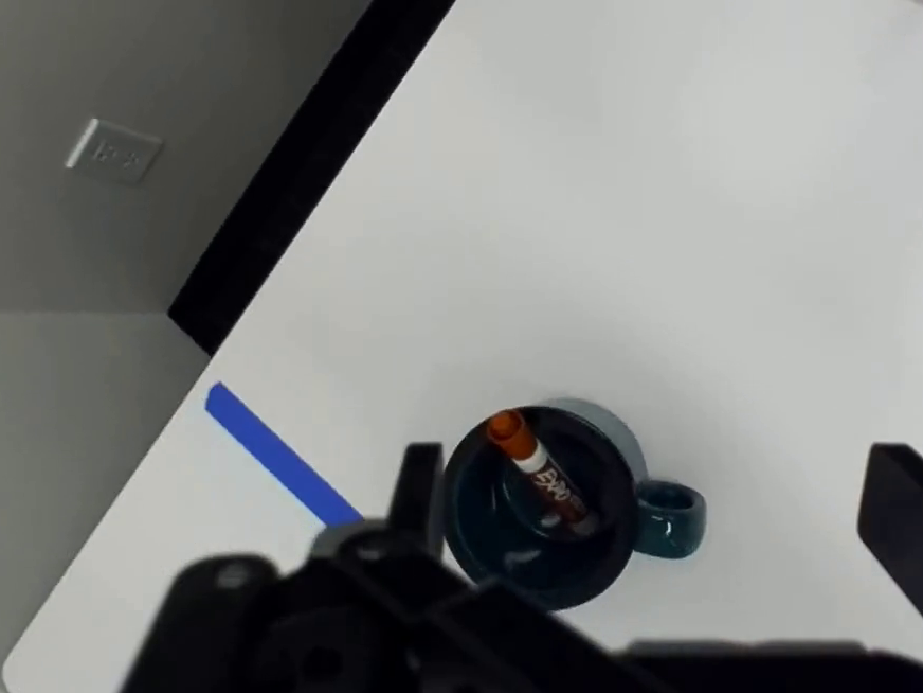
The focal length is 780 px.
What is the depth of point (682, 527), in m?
0.390
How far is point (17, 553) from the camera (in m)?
0.737
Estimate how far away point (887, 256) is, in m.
0.416
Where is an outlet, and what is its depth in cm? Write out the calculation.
Pixel: (114, 152)
Opposite edges: (106, 179), (122, 127)
Size in the image = √((122 − 106)² + (179 − 127)²) = 54 px
Actual size ≈ 6.9 cm
Depth = focal length × actual size / size in the image = 780 × 6.9 / 54 = 99.7 cm
